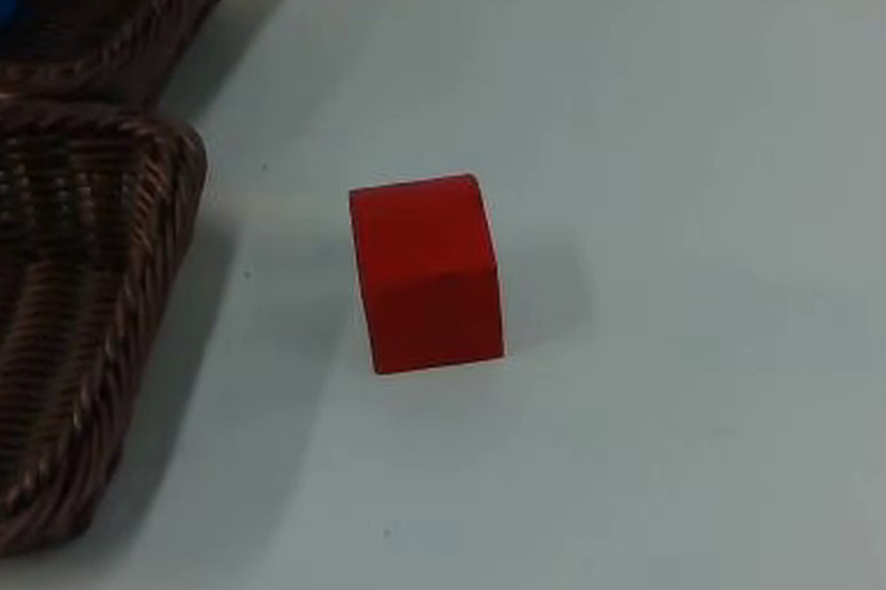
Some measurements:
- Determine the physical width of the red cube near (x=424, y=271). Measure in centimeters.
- 4.6 centimeters wide.
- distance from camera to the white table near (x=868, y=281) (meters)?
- It's roughly 0.533 meters from the lens.
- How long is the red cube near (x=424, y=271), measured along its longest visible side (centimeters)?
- I'd guess 6.7 centimeters.
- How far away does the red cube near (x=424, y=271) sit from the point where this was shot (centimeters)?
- Estimated at 47.8 centimeters.
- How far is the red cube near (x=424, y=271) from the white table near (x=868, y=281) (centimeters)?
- 17.4 centimeters or so.
